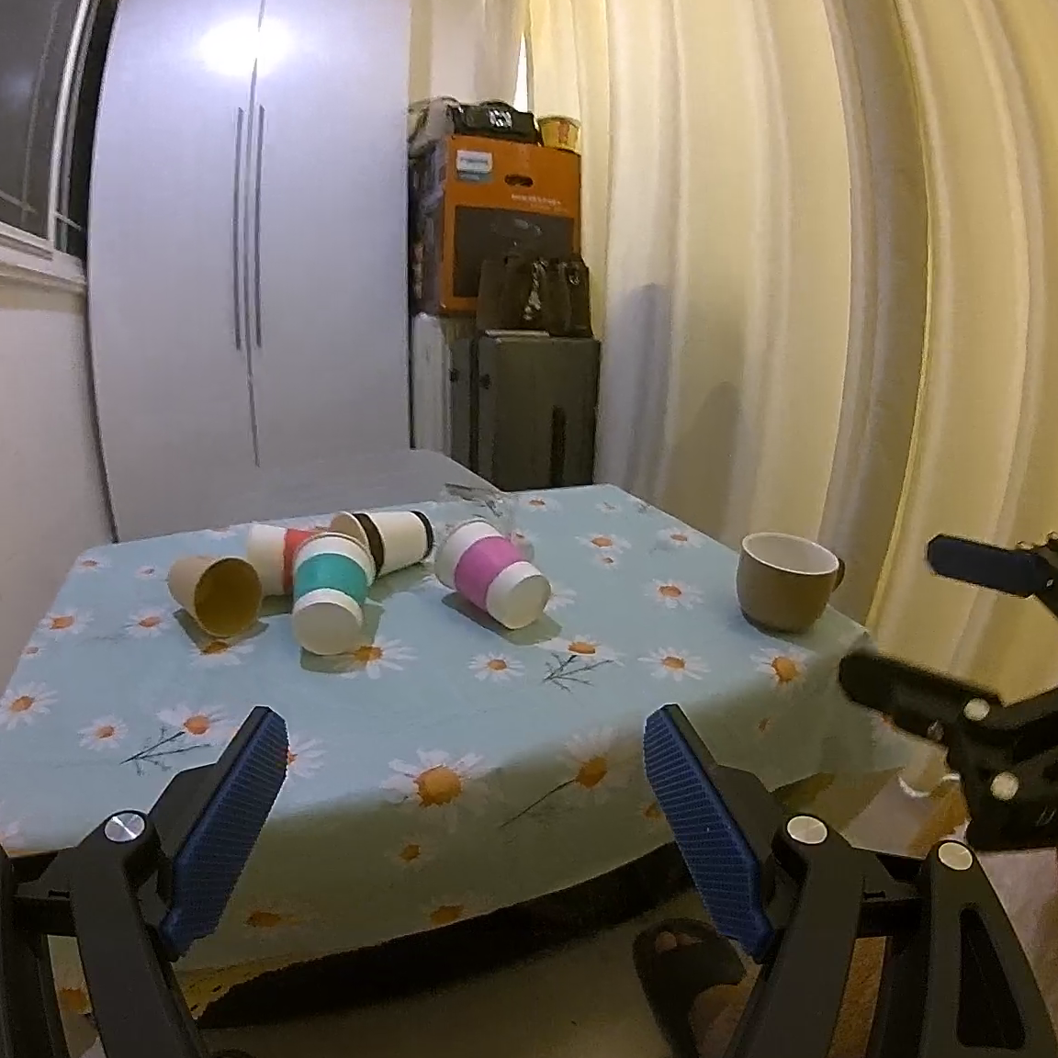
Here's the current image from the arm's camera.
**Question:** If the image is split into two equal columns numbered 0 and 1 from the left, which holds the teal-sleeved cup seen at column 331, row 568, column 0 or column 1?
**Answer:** Column 0.

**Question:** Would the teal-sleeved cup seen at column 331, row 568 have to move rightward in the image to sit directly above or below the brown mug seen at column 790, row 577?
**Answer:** Yes.

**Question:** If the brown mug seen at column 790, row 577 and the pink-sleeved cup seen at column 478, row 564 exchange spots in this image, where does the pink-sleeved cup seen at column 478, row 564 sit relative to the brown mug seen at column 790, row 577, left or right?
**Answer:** Right.

